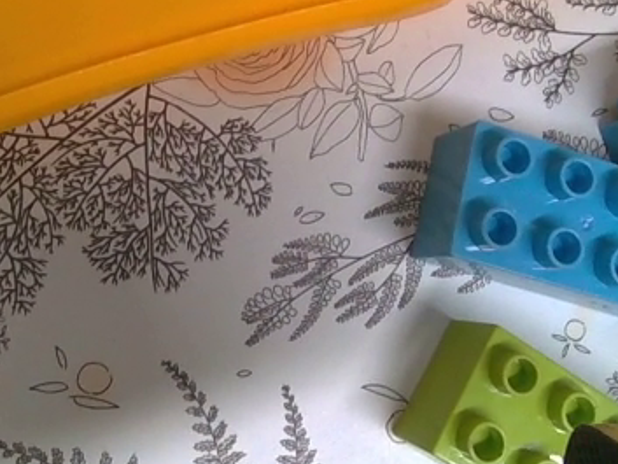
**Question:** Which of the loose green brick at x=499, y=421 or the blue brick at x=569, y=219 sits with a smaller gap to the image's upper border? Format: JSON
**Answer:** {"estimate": "the blue brick"}

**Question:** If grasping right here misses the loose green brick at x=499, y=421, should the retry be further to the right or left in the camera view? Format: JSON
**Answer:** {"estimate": "right"}

